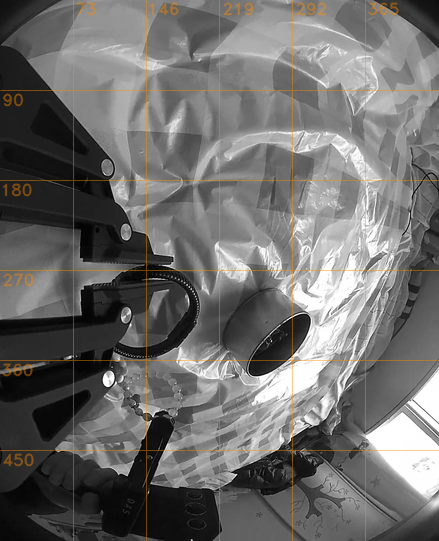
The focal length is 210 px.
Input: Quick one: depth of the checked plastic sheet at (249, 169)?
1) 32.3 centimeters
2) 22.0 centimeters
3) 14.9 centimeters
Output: 3)
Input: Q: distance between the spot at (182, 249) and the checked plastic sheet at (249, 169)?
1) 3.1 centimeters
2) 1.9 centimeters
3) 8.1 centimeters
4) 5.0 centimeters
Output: 3)
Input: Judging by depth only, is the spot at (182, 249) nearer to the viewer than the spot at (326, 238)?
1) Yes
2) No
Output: 1)
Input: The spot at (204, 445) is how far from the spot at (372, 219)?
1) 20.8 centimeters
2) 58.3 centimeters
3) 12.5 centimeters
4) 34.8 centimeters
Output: 2)
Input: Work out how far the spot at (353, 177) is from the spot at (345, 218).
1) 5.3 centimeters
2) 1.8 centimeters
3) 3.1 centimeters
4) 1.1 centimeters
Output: 1)
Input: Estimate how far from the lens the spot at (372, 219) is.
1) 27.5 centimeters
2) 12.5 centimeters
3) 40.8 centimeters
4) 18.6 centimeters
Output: 1)
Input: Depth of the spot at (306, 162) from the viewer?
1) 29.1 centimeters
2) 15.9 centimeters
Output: 2)
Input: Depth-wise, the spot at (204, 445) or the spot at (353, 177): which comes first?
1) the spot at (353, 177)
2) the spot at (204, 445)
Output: 1)
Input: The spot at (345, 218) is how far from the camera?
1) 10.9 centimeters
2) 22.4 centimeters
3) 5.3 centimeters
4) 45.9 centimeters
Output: 2)
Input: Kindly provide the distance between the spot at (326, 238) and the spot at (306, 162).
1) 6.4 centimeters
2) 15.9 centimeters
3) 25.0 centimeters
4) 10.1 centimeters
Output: 4)
